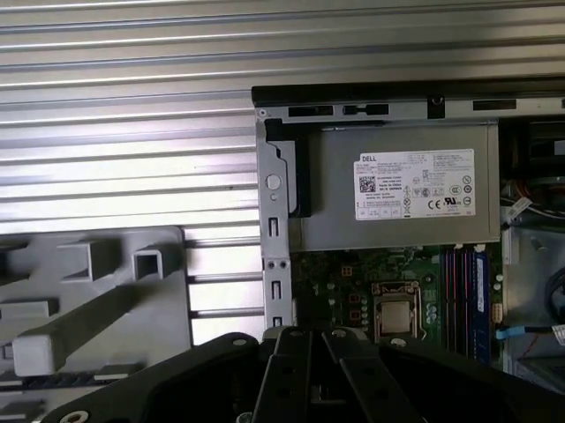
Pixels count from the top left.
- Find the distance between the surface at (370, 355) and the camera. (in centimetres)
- 10.3 centimeters.
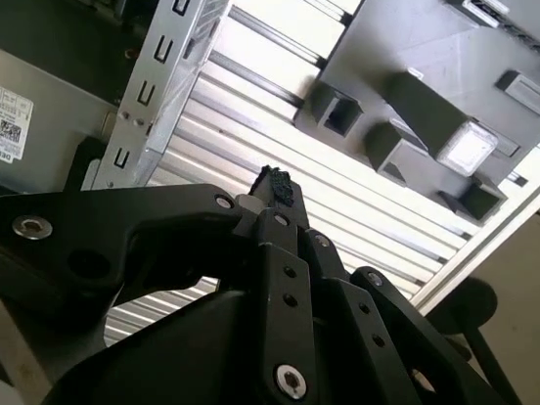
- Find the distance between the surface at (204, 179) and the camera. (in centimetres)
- 39.3 centimeters.
